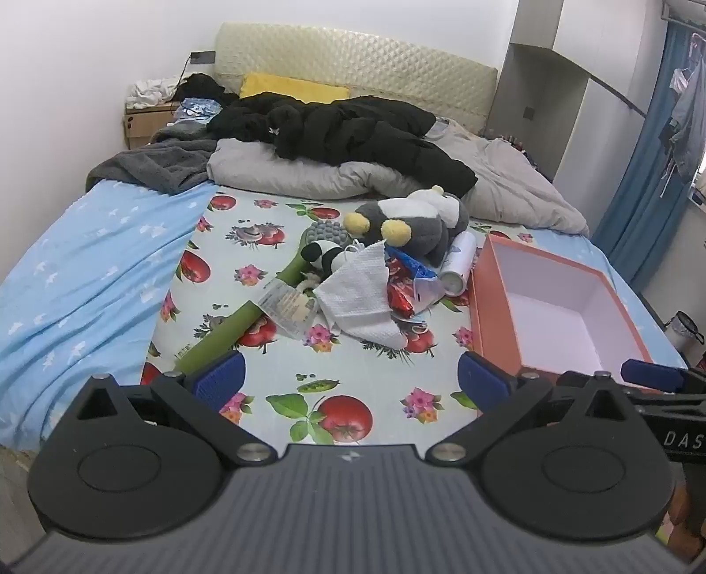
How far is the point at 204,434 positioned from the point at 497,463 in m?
0.06

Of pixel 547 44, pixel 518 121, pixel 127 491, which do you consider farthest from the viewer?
pixel 518 121

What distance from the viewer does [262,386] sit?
1.313 ft

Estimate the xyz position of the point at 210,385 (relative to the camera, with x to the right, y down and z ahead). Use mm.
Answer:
(-49, 37, 102)

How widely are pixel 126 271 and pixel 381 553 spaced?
62.7cm

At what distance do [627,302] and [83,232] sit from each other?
1472 millimetres

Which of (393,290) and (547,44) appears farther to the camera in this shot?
(547,44)

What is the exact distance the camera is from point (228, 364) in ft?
0.38

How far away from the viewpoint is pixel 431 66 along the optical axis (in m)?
1.74

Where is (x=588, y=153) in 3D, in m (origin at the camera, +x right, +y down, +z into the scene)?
(1.627, -0.848, 1.720)

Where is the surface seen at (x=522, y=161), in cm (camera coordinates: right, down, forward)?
(77.3, -52.3, 129.5)

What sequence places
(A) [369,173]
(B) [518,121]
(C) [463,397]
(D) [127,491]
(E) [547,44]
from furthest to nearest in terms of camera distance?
(B) [518,121]
(E) [547,44]
(A) [369,173]
(C) [463,397]
(D) [127,491]

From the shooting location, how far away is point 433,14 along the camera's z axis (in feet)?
5.16

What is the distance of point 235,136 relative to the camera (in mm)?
966

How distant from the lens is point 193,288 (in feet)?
1.64

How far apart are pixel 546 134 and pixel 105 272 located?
2.52 meters

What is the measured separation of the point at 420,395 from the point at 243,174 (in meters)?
0.69

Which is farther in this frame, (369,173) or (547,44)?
(547,44)

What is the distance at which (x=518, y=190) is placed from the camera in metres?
1.03

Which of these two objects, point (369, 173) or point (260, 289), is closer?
point (260, 289)

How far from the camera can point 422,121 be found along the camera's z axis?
1.08 meters

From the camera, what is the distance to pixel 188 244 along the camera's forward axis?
1.818 ft

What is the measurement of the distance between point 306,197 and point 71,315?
2.026ft
